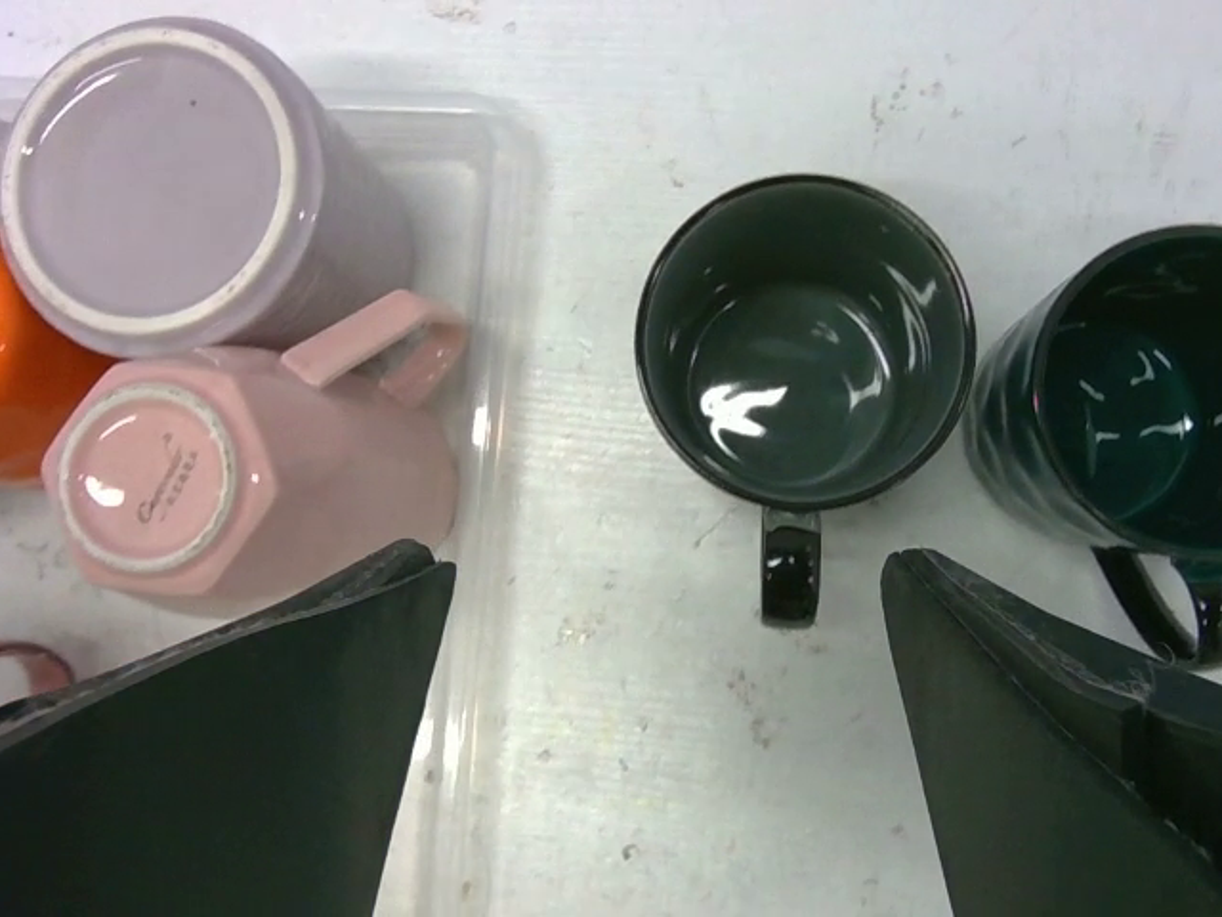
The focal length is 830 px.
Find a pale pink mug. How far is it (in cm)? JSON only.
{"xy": [241, 467], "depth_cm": 20.3}
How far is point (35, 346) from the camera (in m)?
0.247
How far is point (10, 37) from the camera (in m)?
0.337
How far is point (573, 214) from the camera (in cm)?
31.5
